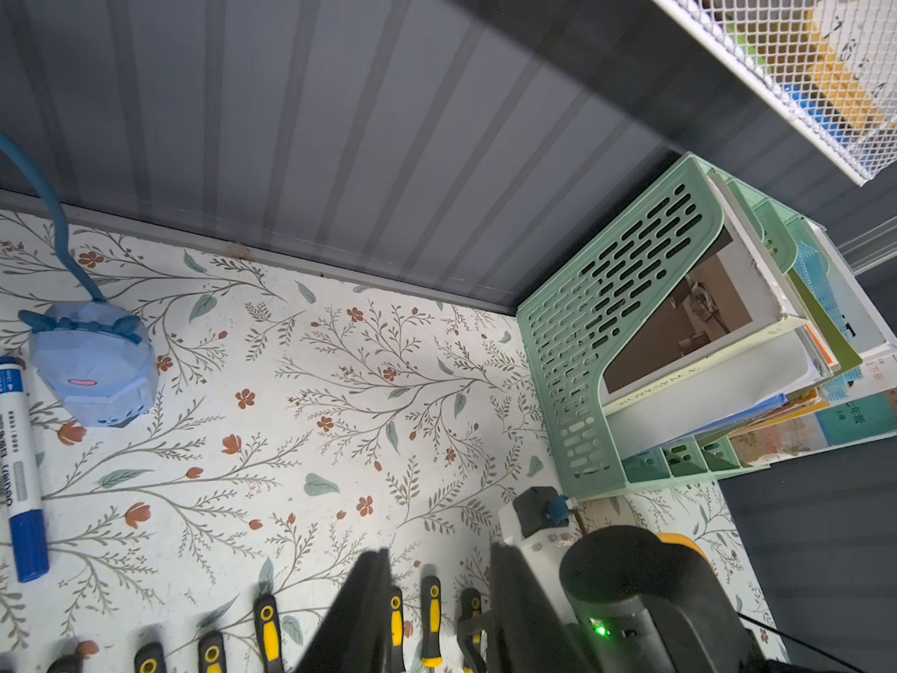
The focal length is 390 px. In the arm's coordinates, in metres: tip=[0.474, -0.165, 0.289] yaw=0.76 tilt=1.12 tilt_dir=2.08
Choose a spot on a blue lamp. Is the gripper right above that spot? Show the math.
Blue lamp: at (93, 360)
Going straight down, the gripper lands at: (274, 607)
Offset right in the picture ~ -0.141 m
Offset up in the picture ~ 0.112 m
Picture right, in the arm's axes = (cos(yaw), sin(yaw)) = (cos(0.76), sin(0.76)) = (0.725, 0.689)
Picture up, in the arm's axes = (-sin(yaw), cos(yaw)) = (-0.689, 0.725)
Move = offset right * picture right + offset up * picture up = -0.141 * (0.725, 0.689) + 0.112 * (-0.689, 0.725) = (-0.179, -0.016) m
Target = tip + move = (0.474, -0.165) + (-0.179, -0.016) = (0.295, -0.181) m
Length of the move = sqrt((-0.179)**2 + (-0.016)**2) = 0.180 m
Lined up (within 0.02 m)? 0.180 >= 0.02, so no
